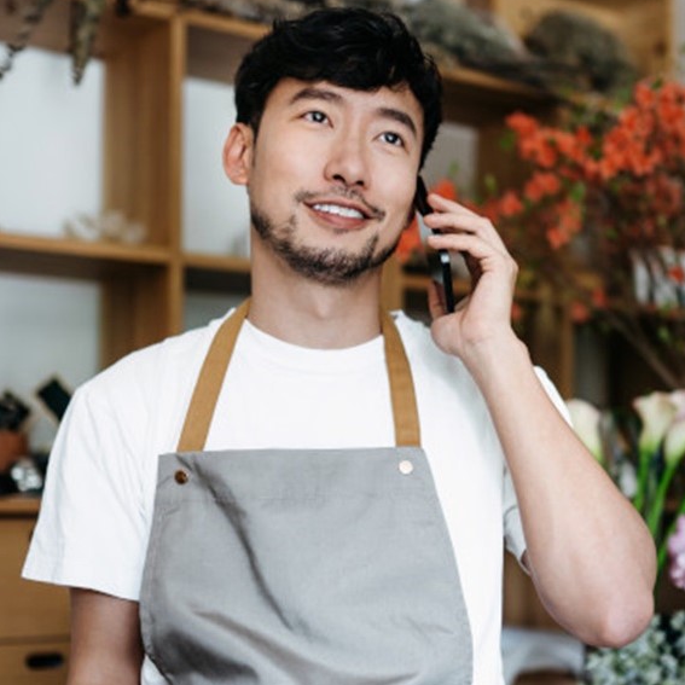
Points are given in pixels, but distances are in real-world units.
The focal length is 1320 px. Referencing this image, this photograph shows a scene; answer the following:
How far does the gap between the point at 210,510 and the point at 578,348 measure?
2.52m

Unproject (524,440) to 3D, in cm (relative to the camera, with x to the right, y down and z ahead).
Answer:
(19, 10, 140)

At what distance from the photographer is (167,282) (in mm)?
2785

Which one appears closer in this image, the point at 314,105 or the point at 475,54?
the point at 314,105

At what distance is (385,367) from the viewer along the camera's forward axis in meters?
1.56

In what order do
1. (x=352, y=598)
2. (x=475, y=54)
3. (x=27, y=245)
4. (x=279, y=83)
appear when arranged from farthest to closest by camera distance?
(x=475, y=54), (x=27, y=245), (x=279, y=83), (x=352, y=598)

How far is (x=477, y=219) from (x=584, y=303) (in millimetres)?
1670

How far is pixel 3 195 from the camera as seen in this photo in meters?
3.00

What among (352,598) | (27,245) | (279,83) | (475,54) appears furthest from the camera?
(475,54)

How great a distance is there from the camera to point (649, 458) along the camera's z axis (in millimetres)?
2015

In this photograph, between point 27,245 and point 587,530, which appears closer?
point 587,530

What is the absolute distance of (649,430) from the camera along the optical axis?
201 cm

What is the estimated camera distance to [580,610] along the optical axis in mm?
1384

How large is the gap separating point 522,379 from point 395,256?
157 centimetres

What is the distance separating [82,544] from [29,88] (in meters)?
1.84

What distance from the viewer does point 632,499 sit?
2084mm

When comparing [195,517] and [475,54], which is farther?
[475,54]

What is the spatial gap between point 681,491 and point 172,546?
3.35 ft

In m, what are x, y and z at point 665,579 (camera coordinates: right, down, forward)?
(0.52, 0.38, 2.10)

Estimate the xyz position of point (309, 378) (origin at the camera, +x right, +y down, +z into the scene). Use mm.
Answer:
(-38, 42, 1533)

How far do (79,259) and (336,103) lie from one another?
134cm

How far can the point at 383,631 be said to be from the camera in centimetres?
135

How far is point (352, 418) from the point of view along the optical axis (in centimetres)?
150
